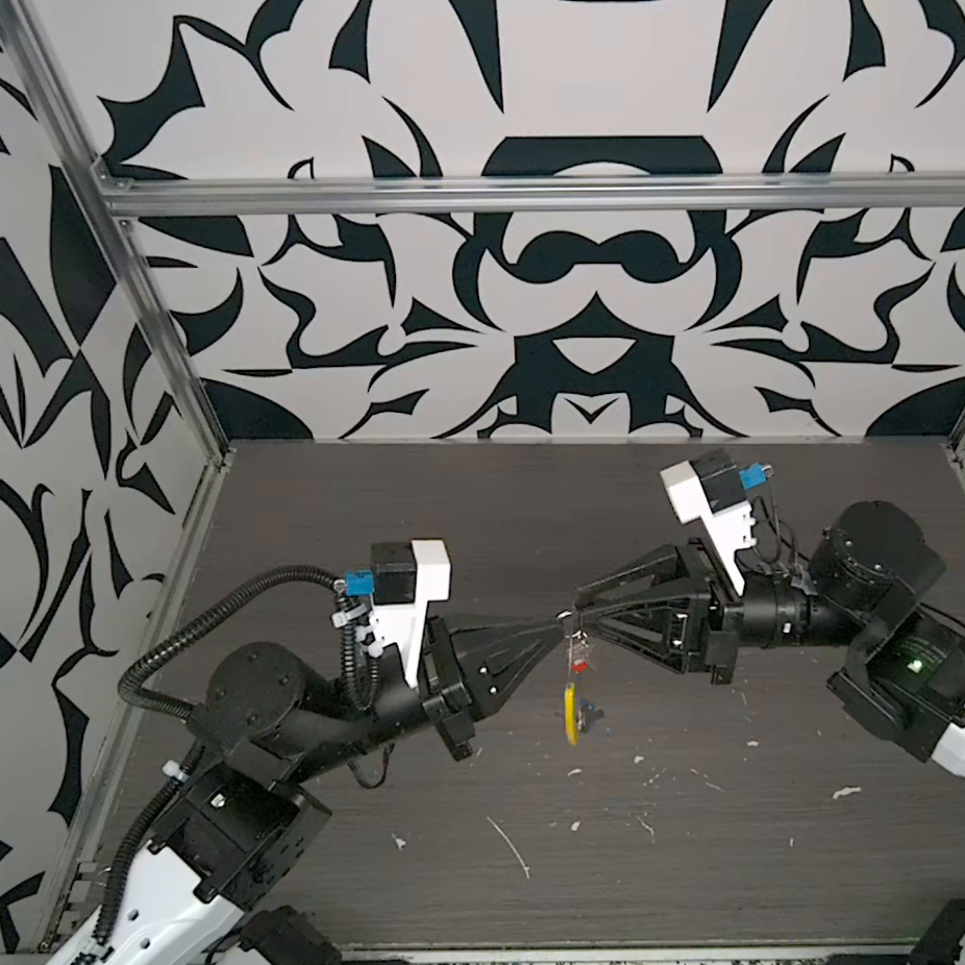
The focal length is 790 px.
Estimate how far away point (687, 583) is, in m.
0.521
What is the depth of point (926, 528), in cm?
49.6
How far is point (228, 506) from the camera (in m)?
1.198
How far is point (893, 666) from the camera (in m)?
0.521
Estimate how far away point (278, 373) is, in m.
1.180
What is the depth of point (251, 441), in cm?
126.4
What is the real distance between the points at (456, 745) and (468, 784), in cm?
41.0
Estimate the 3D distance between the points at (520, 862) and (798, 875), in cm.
29.7
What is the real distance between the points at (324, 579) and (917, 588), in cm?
35.8
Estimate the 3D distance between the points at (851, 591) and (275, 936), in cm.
54.3
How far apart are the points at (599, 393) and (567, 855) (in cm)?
66.5
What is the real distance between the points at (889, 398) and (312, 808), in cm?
104.7
